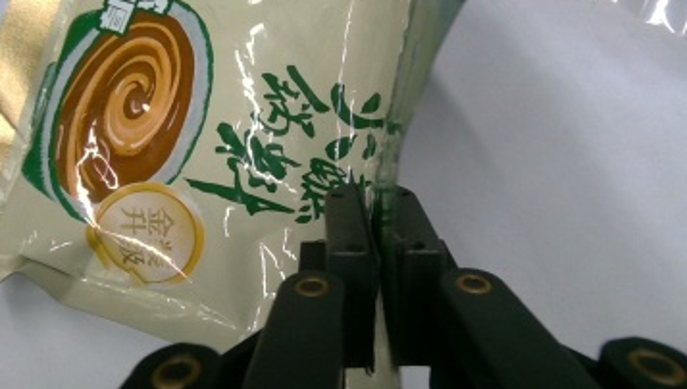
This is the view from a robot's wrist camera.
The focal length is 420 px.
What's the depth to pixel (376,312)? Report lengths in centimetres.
8.1 cm
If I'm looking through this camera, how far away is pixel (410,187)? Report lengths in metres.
0.126 m
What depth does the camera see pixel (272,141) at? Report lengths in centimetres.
11.9 cm
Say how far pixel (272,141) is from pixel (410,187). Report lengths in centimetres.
4.3 cm
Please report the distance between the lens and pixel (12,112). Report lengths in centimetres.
12.1 cm
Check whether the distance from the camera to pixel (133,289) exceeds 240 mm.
no
